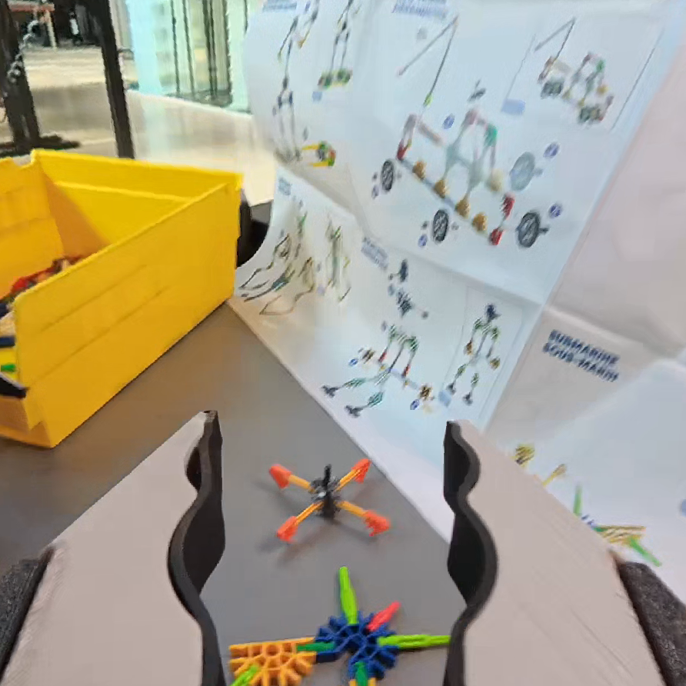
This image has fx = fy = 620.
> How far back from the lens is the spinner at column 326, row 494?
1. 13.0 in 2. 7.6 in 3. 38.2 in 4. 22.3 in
1
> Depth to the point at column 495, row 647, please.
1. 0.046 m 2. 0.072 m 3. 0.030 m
2
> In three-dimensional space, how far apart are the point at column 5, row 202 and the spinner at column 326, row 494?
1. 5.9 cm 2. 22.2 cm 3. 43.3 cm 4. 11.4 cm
3
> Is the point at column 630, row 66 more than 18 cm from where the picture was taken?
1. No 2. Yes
2
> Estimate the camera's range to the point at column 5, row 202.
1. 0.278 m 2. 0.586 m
2
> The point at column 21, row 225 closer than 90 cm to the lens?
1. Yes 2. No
1
